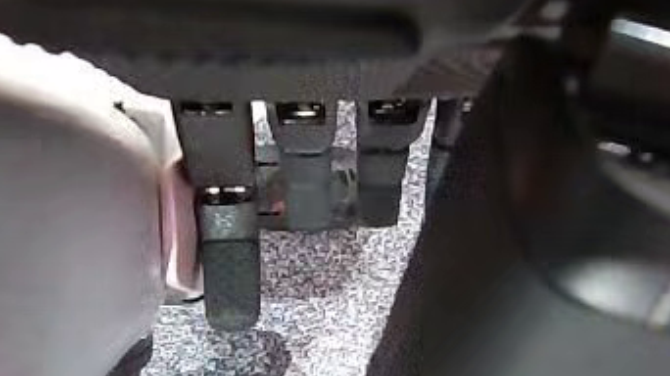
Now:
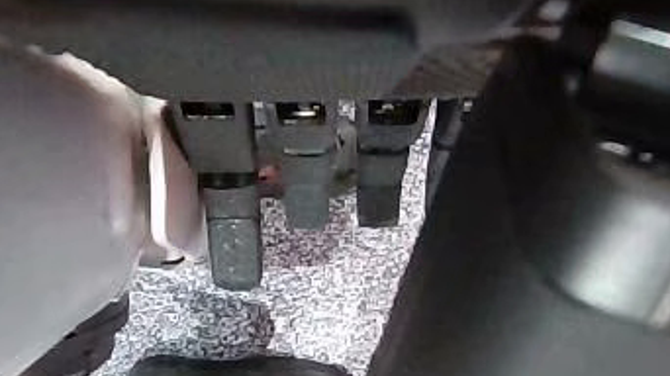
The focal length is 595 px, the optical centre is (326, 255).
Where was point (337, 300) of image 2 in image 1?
[351, 330]
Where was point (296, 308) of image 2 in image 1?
[311, 338]
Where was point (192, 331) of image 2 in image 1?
[210, 363]
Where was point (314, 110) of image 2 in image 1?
on the gripper
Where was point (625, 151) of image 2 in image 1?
on the gripper
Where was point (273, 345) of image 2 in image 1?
out of view
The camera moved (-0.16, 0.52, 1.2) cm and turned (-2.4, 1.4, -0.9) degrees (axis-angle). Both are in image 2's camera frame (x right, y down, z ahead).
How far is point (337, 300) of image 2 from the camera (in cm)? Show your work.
In image 1: (351, 330)
Lens distortion: small
Without the rotation = (351, 330) rotated by (2.4, -1.4, 0.9) degrees = (335, 305)
Shift in y = 305 - 300 = 5 px, too small to triangulate
Depth by eye ~ 55.9 cm
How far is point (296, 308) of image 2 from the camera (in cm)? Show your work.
In image 1: (311, 338)
Lens distortion: small
Without the rotation = (311, 338) rotated by (2.4, -1.4, 0.9) degrees = (295, 312)
Shift in y = 312 - 308 = 4 px, too small to triangulate
Depth by eye ~ 55.8 cm
